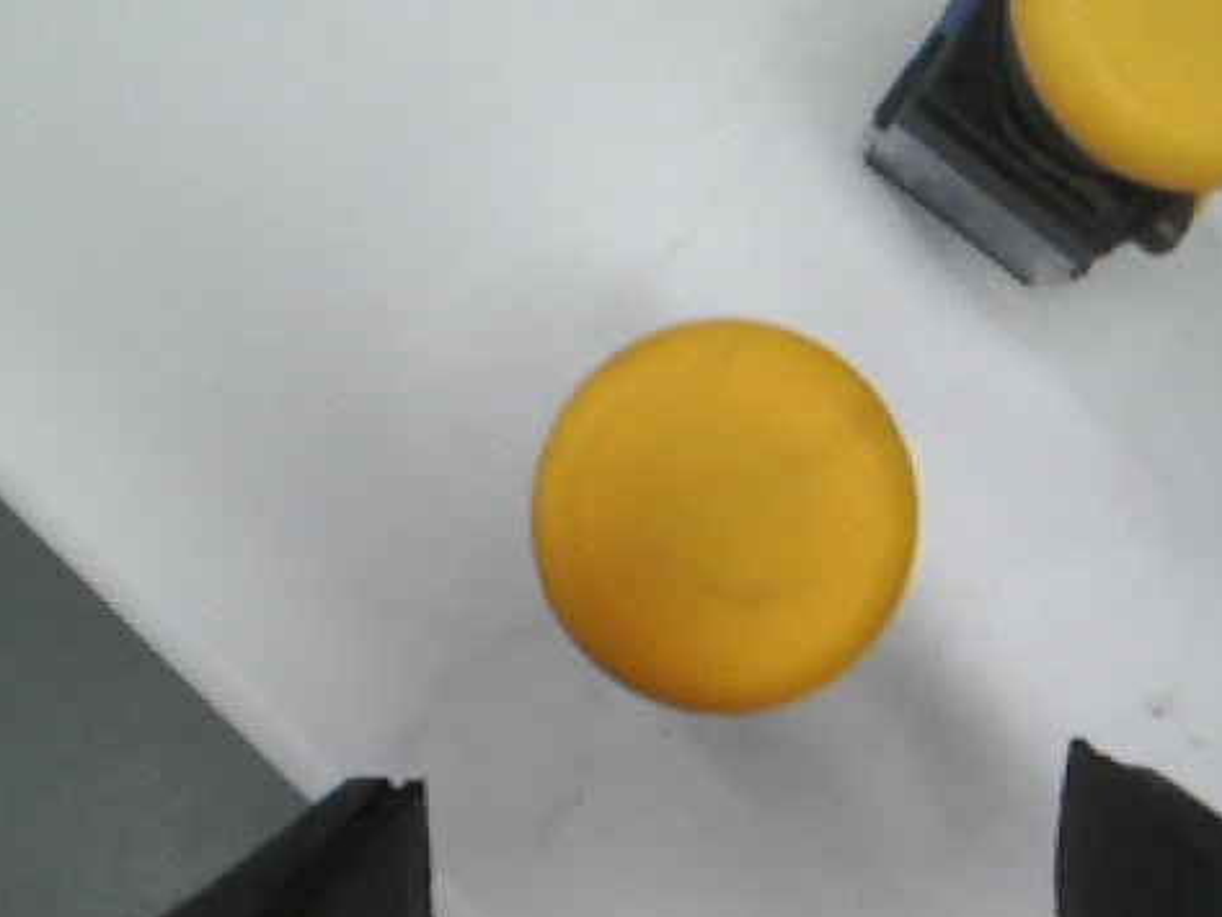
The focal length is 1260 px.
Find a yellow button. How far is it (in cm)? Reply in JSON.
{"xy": [724, 492], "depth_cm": 12.2}
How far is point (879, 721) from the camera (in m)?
0.202
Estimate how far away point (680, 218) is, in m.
0.193
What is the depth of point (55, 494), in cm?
19.0
